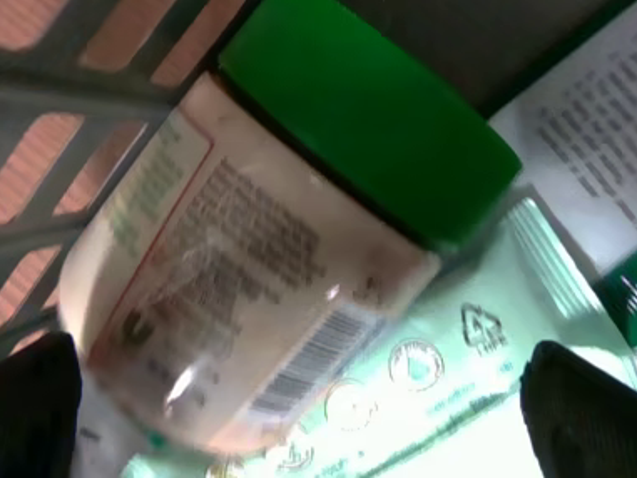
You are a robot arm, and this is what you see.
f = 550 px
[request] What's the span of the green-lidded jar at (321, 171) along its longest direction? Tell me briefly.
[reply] Roughly 8.2 centimeters at its longest.
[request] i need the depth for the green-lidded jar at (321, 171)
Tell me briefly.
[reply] About 9.4 centimeters.
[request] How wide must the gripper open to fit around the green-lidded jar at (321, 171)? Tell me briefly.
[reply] About 5.6 centimeters across.
